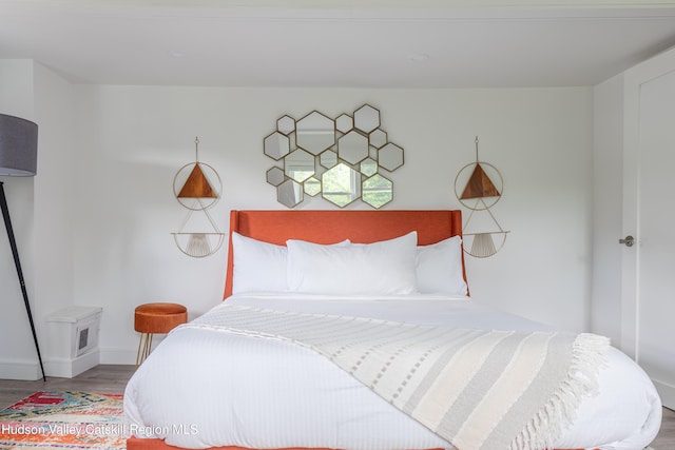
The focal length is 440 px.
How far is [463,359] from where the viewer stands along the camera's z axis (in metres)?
1.67

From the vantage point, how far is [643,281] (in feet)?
9.86

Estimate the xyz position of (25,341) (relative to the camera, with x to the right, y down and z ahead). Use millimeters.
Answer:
(-2346, 881, 3320)

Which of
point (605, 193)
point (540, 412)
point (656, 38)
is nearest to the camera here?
point (540, 412)

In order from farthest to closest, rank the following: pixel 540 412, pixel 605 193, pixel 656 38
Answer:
pixel 605 193 > pixel 656 38 > pixel 540 412

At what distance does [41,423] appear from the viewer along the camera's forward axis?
2510mm

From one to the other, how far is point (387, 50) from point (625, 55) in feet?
5.50

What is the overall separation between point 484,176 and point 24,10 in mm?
3330

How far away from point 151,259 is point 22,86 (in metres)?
1.59

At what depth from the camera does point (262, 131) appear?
379 centimetres

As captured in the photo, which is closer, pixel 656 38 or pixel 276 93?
pixel 656 38

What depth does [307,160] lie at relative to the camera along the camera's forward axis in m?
3.80

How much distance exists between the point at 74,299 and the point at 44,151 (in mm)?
1256

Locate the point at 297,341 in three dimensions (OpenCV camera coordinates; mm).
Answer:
(-158, 468, 1764)

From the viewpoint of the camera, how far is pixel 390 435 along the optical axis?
161 centimetres

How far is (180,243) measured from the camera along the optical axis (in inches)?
148

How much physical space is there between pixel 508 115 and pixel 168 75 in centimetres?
284

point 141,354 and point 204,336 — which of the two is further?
point 141,354

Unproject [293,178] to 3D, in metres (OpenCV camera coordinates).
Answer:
(-0.38, -0.40, 3.79)

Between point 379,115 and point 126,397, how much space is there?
2.87 meters

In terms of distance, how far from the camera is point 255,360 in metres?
1.69

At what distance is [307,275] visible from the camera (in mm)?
3035

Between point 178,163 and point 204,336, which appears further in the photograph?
point 178,163
